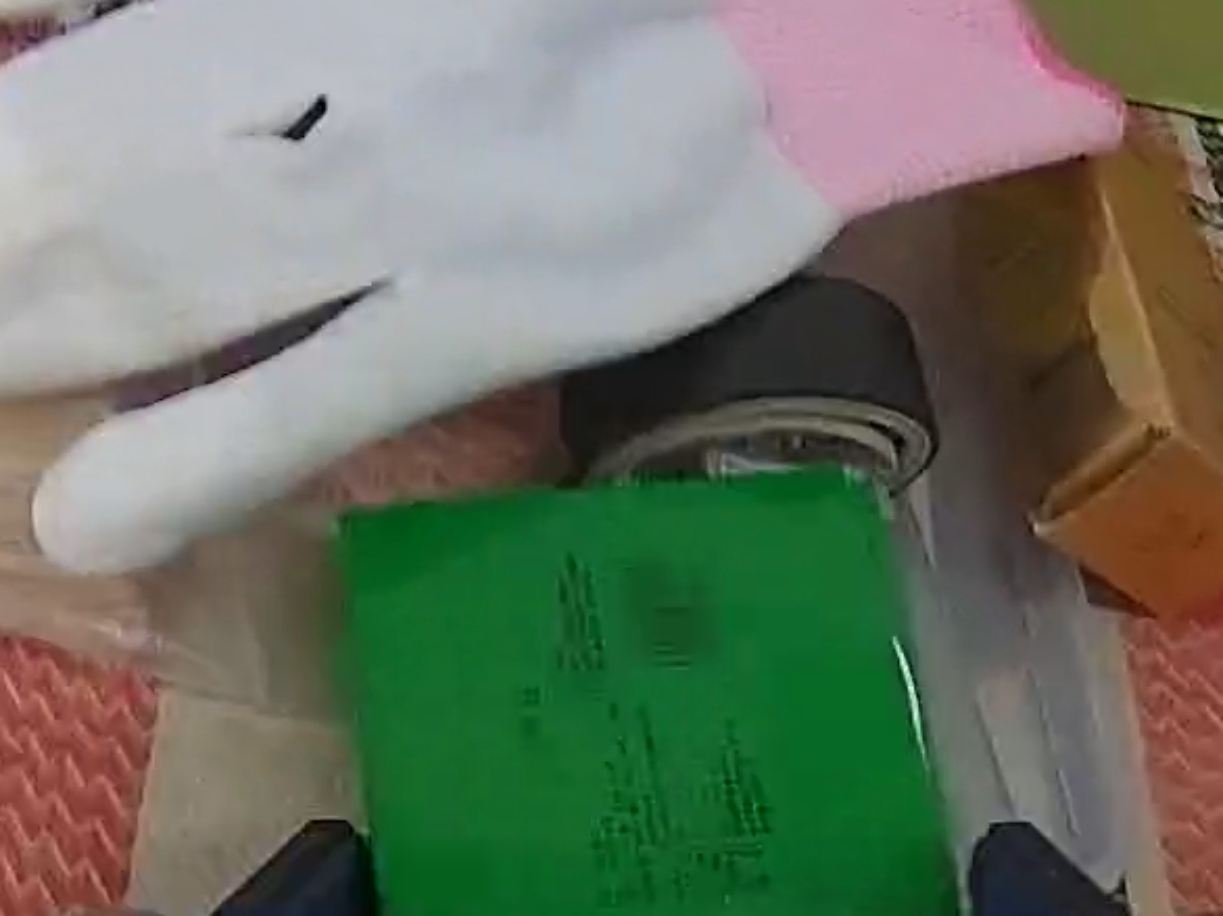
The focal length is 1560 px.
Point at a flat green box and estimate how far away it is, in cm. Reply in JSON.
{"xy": [650, 739], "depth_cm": 16.1}
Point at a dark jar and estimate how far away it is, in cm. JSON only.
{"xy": [754, 405], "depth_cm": 18.0}
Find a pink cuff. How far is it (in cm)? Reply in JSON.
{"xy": [898, 32], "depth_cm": 20.4}
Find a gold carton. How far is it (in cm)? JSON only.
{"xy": [1150, 405], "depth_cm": 18.3}
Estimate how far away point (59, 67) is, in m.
0.168
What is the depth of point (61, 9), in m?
0.172
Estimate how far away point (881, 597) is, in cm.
17.5
